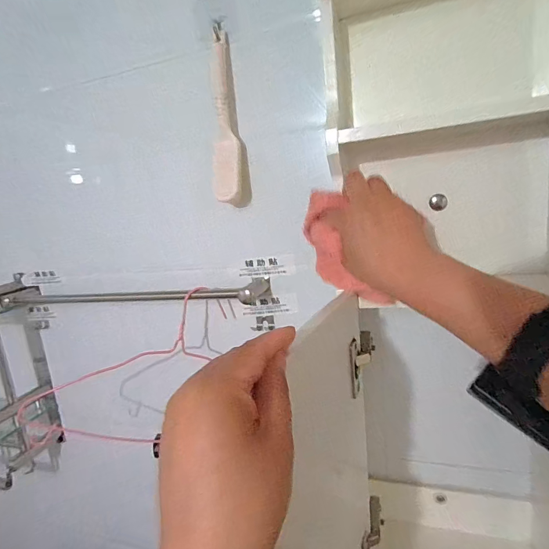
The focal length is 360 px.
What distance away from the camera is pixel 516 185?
1.350 ft

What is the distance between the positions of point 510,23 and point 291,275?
379mm

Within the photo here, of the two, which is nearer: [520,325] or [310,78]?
[520,325]

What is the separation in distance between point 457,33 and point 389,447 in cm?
55.0

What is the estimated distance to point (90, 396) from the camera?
2.295ft

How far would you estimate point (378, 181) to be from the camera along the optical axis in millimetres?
356

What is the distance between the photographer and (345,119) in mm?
439

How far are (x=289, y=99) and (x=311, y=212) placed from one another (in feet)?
0.576

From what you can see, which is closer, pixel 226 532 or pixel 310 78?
pixel 226 532

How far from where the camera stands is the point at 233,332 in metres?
0.566

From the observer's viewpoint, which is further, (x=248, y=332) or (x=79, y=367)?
(x=79, y=367)

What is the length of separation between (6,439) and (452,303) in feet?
2.629

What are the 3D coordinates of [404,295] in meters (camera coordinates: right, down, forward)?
(0.111, 0.018, 0.304)

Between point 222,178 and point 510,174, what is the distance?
34.5 centimetres

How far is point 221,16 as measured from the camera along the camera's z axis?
1.545 ft

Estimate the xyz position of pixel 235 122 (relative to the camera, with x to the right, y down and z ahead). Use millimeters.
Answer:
(-53, -208, 491)

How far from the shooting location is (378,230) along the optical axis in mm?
313

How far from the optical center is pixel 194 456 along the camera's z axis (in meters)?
0.154

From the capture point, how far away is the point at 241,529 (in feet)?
0.475

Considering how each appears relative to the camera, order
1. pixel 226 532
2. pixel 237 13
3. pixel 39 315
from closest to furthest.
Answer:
1. pixel 226 532
2. pixel 237 13
3. pixel 39 315

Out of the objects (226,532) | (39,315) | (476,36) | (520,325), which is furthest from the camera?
(39,315)

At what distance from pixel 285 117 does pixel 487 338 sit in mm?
363

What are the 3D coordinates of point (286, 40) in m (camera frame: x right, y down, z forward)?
(0.016, -0.292, 0.449)
